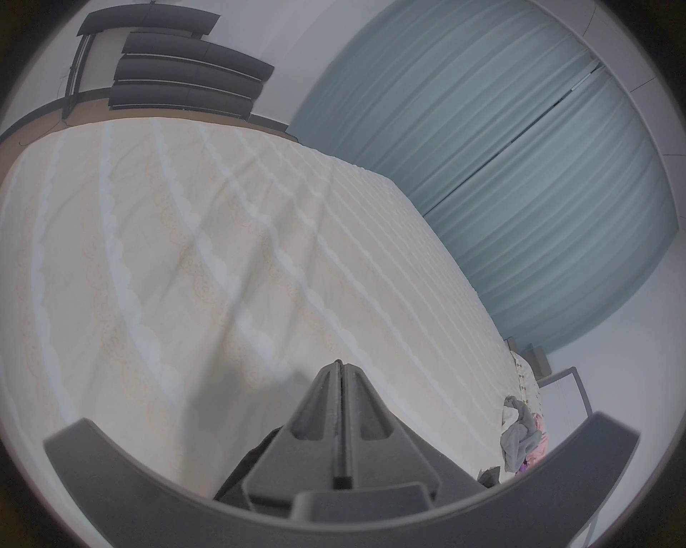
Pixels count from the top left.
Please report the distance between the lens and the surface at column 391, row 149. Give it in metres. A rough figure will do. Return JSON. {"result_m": 1.25}
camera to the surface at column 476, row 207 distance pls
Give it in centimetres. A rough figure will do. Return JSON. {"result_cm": 109}
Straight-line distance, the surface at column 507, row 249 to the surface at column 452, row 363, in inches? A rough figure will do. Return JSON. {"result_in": 50}
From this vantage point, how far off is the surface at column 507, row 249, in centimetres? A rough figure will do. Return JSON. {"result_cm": 106}
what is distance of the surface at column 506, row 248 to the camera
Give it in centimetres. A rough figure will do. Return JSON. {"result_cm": 106}
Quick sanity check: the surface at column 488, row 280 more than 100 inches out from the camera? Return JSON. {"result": false}
